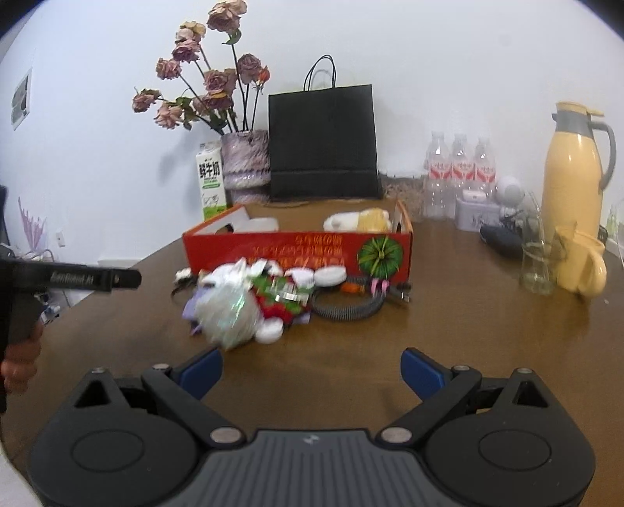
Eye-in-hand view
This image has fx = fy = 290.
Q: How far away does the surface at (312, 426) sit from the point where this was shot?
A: 7.3 inches
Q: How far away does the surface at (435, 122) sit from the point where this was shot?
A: 23.6 inches
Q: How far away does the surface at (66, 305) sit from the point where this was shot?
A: 53.0 inches
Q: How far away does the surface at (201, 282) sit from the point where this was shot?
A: 15.0 inches
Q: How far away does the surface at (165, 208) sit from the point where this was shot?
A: 35.7 inches
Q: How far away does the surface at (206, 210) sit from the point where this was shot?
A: 29.6 inches
